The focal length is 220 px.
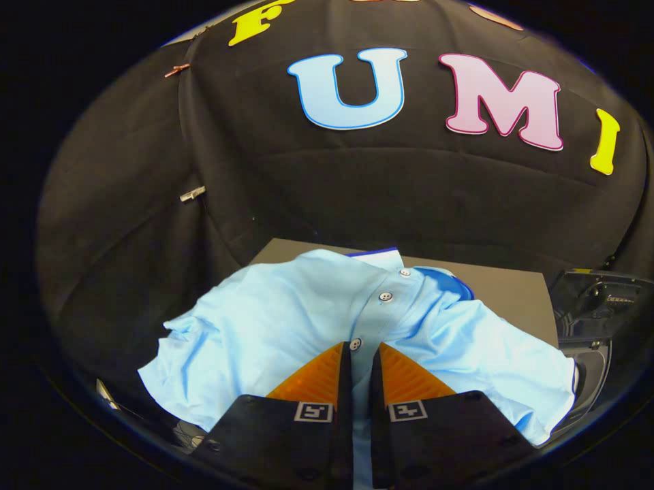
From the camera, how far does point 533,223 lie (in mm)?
500

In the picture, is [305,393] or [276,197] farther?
[276,197]

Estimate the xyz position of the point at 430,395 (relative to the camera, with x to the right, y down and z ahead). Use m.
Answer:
(0.042, 0.078, 0.067)

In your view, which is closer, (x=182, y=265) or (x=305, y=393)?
(x=305, y=393)

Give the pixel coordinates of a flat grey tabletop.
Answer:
[506, 286]

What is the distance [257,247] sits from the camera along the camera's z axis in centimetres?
99.6

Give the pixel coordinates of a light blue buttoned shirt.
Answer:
(261,327)

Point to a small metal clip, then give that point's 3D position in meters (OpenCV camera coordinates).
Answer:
(192, 194), at (-0.554, -0.231, 0.738)

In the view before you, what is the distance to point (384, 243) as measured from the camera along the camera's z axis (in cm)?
79.1

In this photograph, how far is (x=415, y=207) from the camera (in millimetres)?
653

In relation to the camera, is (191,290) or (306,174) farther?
(191,290)

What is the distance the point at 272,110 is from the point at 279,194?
14.36 inches

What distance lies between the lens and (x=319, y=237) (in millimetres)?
875

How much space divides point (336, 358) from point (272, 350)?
0.07 meters

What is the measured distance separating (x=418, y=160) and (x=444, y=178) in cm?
10.1

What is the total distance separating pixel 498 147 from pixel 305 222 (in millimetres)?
736

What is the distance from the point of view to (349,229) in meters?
0.80

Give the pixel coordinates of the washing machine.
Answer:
(591, 320)

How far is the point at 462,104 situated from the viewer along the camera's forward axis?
14.87 inches

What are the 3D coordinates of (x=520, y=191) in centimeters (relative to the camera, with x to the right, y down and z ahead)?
(59.1, -20.2, 46.1)

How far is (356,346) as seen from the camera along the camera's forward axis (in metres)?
0.13
